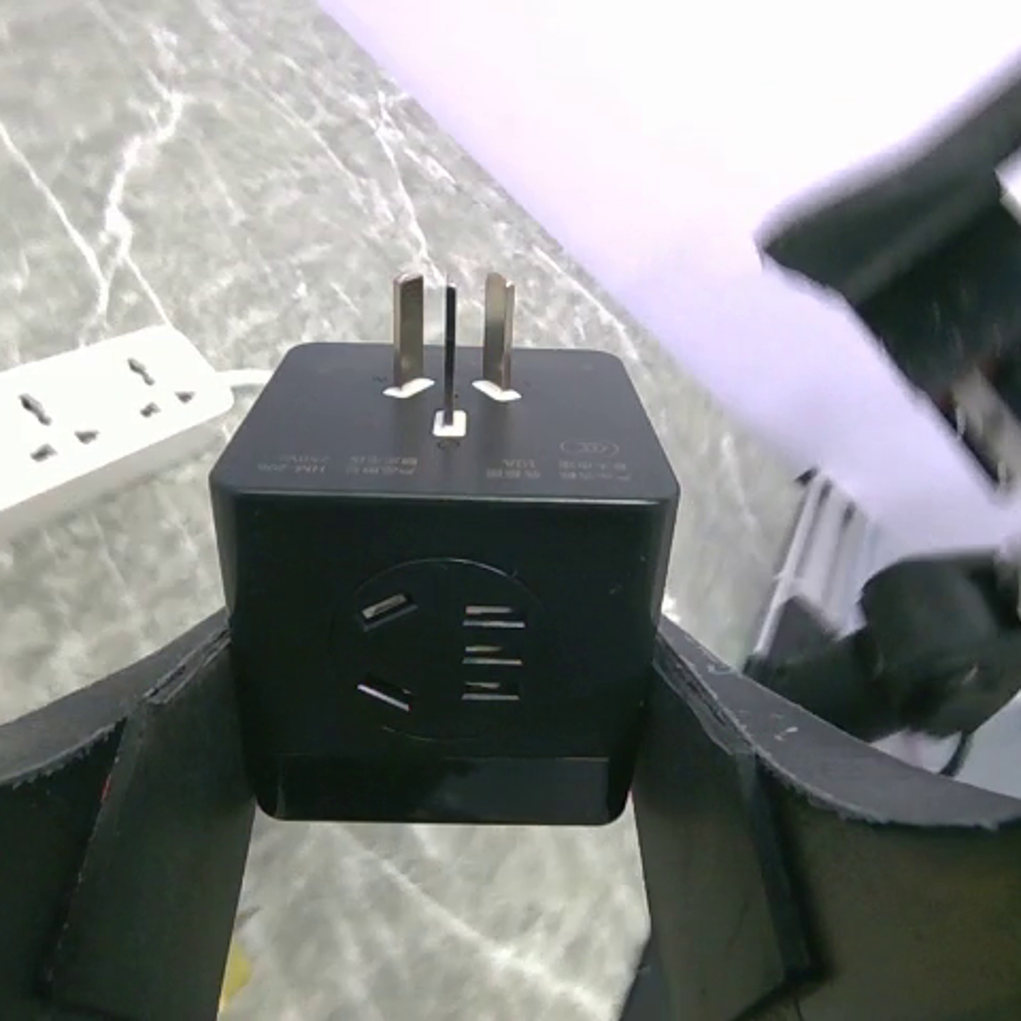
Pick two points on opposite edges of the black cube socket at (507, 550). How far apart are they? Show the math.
Actual span: about 5.7 cm
Edges: (220, 545), (669, 553)
Span in pixels = sqrt((669 - 220)^2 + (553 - 545)^2) = 449 px
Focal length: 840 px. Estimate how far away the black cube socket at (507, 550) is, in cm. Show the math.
Depth = focal length * actual span / span in pixels = 840 * 5.7 / 449 = 10.7 cm
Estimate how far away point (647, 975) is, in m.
0.363
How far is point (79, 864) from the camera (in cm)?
7.4
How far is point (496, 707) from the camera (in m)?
0.115
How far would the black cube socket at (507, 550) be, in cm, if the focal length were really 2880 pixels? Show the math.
Depth = focal length * actual span / span in pixels = 2880 * 5.7 / 449 = 36.6 cm
